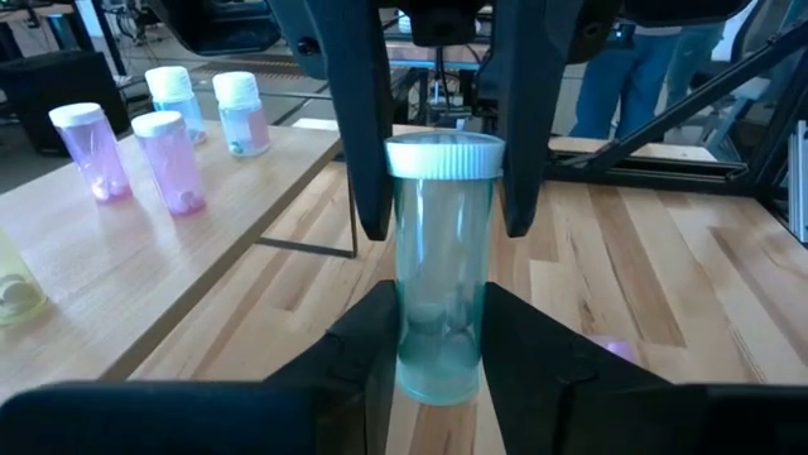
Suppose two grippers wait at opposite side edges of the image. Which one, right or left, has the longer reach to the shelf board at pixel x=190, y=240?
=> right
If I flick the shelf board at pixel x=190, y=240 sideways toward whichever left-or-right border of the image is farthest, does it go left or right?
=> right
